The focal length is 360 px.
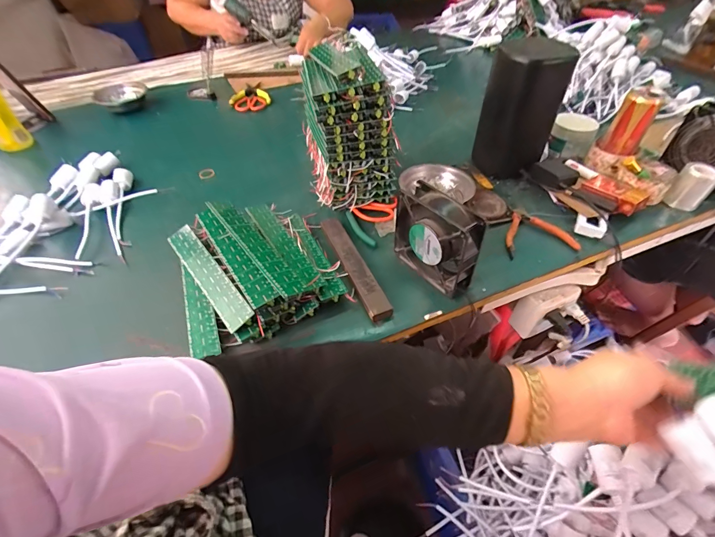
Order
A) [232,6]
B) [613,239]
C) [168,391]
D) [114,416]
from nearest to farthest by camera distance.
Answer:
[114,416], [168,391], [613,239], [232,6]

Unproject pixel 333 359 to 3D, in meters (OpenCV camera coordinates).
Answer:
(-0.017, 0.066, 0.259)

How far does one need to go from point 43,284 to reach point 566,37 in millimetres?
1334

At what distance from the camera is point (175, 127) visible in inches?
37.74

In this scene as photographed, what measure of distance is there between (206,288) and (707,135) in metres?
0.888

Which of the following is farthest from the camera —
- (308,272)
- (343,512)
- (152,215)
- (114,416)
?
(343,512)

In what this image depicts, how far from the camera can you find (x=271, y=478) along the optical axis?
533 mm

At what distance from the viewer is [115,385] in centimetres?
19.3

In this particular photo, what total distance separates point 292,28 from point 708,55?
1352mm

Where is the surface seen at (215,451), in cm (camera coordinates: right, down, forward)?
(-8.3, 10.7, 20.9)

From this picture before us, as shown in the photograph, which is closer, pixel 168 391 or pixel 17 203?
pixel 168 391

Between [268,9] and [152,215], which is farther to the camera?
[268,9]

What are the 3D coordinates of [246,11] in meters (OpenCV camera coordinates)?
(-0.358, -0.826, 1.153)

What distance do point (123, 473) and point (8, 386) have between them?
69 mm

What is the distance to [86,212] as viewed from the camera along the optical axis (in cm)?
63.7

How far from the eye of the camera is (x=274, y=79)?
108.6 centimetres

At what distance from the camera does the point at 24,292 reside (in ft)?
1.706

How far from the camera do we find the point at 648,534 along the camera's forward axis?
0.354 metres

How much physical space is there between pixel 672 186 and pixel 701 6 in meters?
1.099

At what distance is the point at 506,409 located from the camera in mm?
259

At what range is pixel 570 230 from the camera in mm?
592

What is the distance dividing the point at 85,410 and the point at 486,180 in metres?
0.683

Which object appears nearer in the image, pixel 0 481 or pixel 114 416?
pixel 0 481
